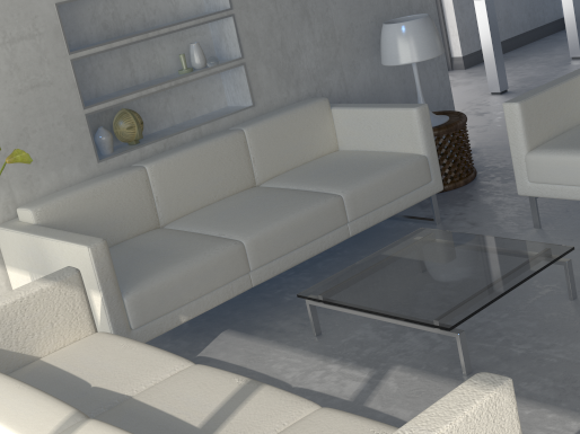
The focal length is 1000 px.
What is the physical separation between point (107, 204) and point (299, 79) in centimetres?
143

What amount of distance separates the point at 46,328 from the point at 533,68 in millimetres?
5658

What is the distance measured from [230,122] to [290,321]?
131 centimetres

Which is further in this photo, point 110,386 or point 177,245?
point 177,245

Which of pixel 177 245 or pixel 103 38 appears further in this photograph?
pixel 103 38

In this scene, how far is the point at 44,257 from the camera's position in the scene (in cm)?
395

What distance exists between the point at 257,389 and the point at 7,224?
1.88 meters

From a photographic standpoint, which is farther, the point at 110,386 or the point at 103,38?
the point at 103,38

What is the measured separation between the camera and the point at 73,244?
12.2 feet

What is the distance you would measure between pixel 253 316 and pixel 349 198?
668 millimetres

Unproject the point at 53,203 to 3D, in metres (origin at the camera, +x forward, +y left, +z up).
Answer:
(4.18, 0.98, 0.06)

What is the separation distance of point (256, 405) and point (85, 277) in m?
1.30

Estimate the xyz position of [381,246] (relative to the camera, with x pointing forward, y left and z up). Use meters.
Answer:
(4.74, -0.44, -0.14)

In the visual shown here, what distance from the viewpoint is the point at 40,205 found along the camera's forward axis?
4.16 metres

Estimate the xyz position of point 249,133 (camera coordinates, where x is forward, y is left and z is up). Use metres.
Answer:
(4.81, 0.19, 0.40)

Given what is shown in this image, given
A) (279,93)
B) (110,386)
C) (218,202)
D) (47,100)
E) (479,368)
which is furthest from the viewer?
(279,93)

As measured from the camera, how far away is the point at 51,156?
4.41 metres

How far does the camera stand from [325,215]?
4341 millimetres

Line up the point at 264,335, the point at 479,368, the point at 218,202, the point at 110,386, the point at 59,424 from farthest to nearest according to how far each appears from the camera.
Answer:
the point at 218,202 > the point at 264,335 > the point at 479,368 > the point at 110,386 > the point at 59,424

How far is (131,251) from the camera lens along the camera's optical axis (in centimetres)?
420

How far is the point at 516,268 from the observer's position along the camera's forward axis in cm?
362

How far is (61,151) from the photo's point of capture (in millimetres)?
4440

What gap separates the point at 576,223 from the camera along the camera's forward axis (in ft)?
14.6
